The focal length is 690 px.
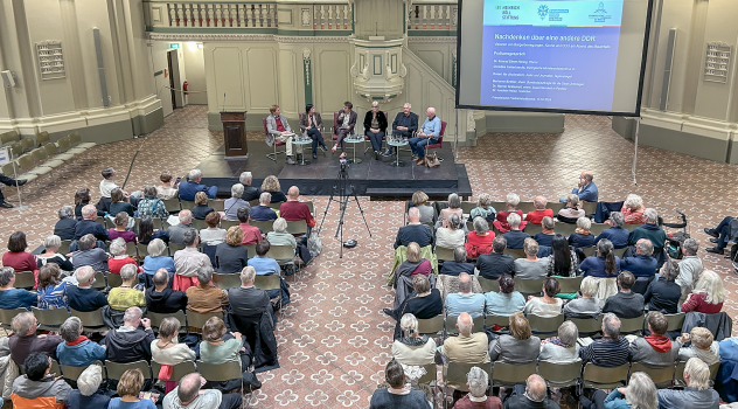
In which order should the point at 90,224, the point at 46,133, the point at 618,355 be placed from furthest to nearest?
the point at 46,133
the point at 90,224
the point at 618,355

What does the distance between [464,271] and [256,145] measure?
8387mm

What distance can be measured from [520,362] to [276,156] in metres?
8.69

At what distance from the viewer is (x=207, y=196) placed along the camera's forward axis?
10148 millimetres

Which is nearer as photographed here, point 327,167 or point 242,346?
point 242,346

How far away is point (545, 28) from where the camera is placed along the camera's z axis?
1255 cm

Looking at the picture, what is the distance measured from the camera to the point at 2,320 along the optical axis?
23.3 feet

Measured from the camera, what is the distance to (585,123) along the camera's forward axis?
59.3 ft

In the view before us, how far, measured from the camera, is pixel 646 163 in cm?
1440

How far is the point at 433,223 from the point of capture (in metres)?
9.55

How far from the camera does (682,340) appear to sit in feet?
21.1

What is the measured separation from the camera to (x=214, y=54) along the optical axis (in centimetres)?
1712

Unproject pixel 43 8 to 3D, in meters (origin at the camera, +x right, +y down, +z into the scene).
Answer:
(-6.94, -4.17, 14.66)

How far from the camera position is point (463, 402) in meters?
5.29

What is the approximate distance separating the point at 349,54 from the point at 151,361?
1107 cm

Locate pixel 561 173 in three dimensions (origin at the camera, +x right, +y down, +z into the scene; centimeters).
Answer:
(385, -62, 1377)

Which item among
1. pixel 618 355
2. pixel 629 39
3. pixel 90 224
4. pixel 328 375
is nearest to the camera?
pixel 618 355

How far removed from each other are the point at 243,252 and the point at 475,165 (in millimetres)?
7500

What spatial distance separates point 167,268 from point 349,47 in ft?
30.9

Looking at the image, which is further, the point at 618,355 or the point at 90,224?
the point at 90,224

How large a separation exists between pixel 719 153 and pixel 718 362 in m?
9.72

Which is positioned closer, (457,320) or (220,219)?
(457,320)

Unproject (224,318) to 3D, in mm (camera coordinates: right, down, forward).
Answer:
(-1520, 1200, 7238)
